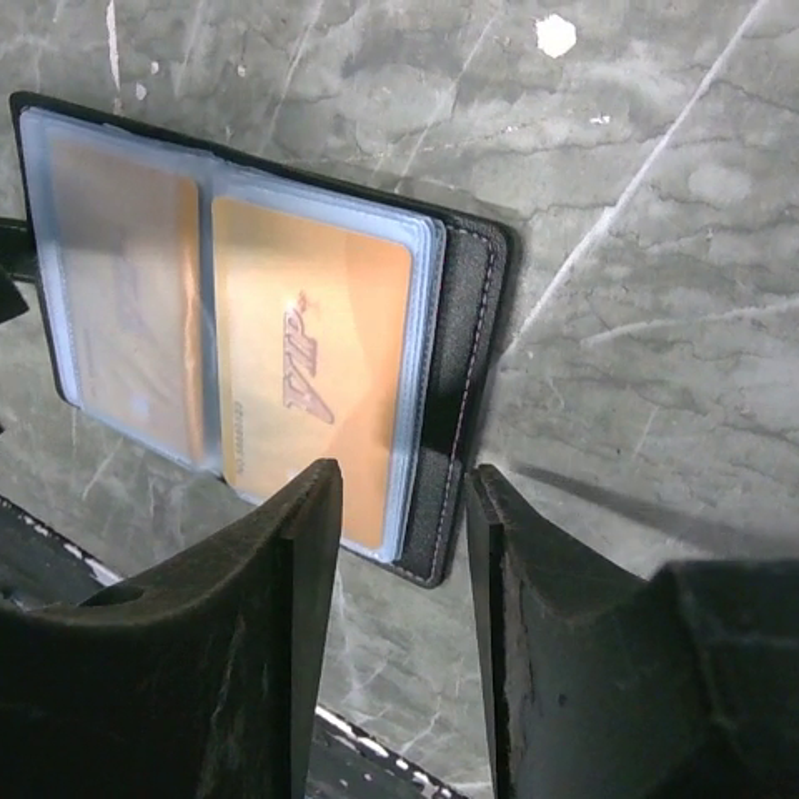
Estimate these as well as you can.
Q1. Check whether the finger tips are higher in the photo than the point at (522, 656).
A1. Yes.

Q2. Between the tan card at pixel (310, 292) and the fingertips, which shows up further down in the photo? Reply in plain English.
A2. In the photo, the fingertips appear further down.

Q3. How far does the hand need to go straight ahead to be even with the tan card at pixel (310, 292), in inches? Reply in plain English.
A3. Projected onto the approach axis, the distance from the fingertips to the tan card at pixel (310, 292) comes to 1.3 inches.

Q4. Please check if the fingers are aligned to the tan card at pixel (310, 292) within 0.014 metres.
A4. no

